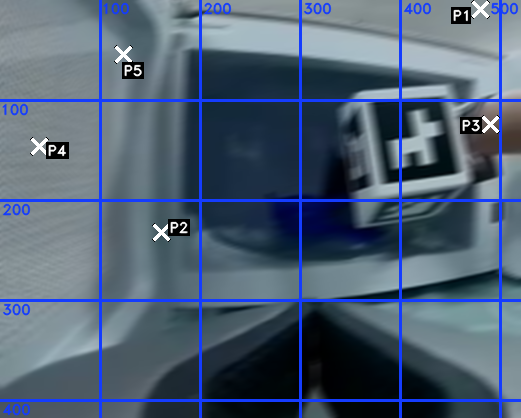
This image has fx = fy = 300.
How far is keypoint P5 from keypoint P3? It comes to 24.6cm.
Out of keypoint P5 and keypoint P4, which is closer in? Keypoint P4 is nearer.
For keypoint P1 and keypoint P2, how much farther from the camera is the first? It's 266.5cm farther away.
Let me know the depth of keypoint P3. I'd estimate 17.2cm.
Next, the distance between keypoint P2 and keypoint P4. About 11.6cm.
